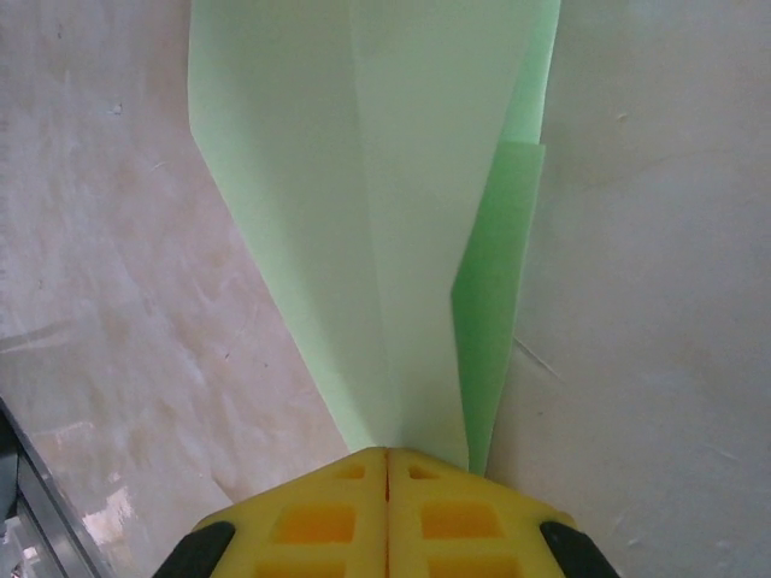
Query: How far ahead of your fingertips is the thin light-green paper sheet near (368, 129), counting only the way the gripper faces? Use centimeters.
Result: Approx. 2.7 cm.
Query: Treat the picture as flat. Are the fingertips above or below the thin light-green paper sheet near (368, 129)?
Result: Below.
